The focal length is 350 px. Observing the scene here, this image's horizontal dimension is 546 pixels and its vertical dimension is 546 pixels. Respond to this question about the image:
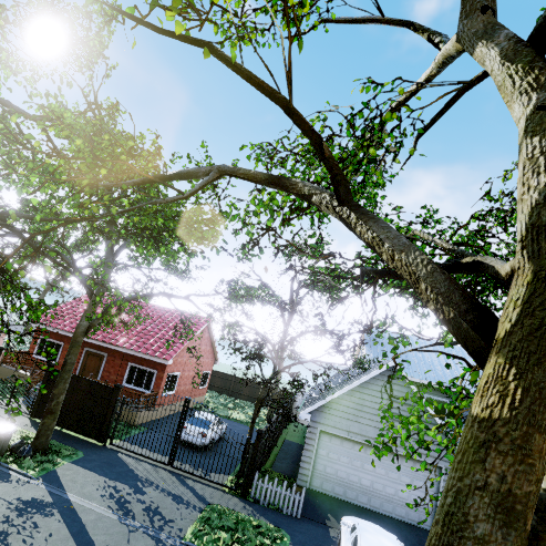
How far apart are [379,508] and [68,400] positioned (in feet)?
47.5

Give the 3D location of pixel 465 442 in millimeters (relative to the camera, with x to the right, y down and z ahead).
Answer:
(1099, 982, 2143)

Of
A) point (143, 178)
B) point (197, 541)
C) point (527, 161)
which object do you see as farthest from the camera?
point (197, 541)

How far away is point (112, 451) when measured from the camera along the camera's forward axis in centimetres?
1469

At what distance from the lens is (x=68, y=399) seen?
1568 cm

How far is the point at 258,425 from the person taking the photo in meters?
27.4

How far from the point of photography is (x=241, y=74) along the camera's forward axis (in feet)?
10.3

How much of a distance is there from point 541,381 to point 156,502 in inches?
520

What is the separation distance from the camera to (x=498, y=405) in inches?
81.6

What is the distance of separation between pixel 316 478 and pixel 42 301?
13.3m

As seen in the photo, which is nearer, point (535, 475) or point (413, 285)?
point (535, 475)

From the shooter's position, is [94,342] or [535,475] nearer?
[535,475]

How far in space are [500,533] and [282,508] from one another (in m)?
14.2

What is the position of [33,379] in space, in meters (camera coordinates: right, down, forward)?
(-13.70, 6.07, 18.98)

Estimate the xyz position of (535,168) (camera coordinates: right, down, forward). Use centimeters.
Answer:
(170, -68, 250)

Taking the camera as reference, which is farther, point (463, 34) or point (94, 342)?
point (94, 342)

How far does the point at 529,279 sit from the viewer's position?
7.48ft

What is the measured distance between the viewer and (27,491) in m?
10.1

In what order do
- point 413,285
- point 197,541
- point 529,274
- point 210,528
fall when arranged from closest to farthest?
point 529,274, point 413,285, point 197,541, point 210,528

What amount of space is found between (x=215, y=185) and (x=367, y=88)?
9.23 m

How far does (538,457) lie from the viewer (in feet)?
6.42

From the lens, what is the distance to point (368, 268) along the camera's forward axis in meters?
4.48

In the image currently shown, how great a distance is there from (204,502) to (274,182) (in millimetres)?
12586
